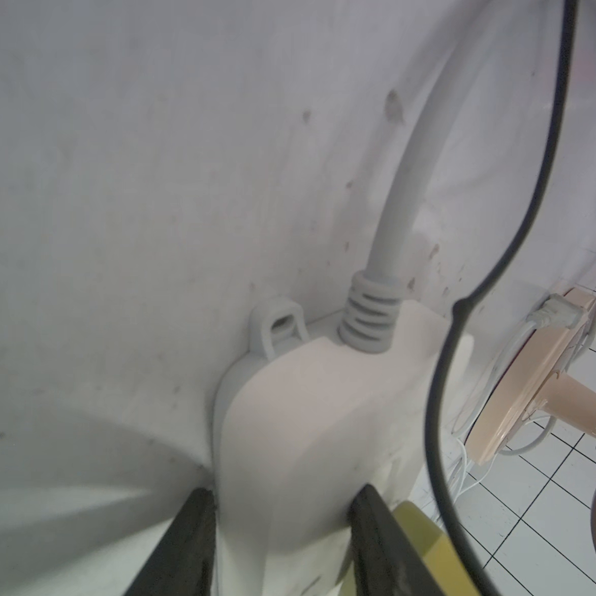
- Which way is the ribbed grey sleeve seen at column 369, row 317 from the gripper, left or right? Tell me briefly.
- That's right.
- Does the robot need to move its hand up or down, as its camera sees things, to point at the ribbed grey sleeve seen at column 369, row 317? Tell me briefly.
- The gripper should go up.
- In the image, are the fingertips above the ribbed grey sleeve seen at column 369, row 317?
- No.
